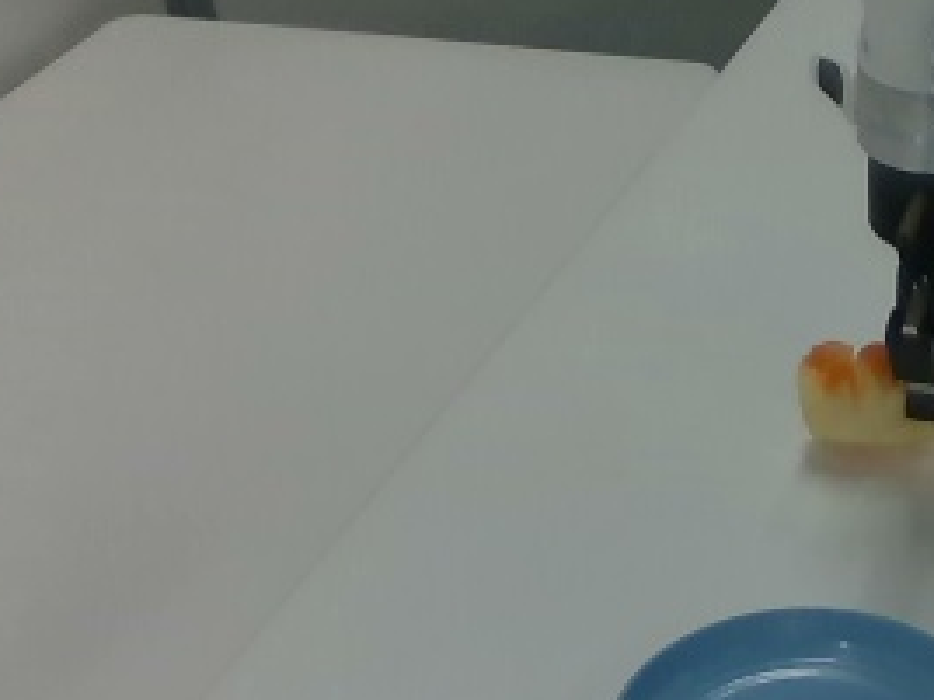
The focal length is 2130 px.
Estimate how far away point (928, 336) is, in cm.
115.3
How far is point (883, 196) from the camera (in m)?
1.144
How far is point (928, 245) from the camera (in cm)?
114.7
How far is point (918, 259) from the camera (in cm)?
115.4
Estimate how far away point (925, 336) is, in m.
1.153
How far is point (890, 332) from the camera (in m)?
1.161
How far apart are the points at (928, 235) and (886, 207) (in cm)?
2.7
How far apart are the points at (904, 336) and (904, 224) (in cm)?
6.0
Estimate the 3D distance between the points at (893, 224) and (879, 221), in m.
0.011
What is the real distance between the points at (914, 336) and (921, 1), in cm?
18.8
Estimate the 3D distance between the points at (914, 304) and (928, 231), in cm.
4.2
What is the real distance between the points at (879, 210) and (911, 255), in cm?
3.0
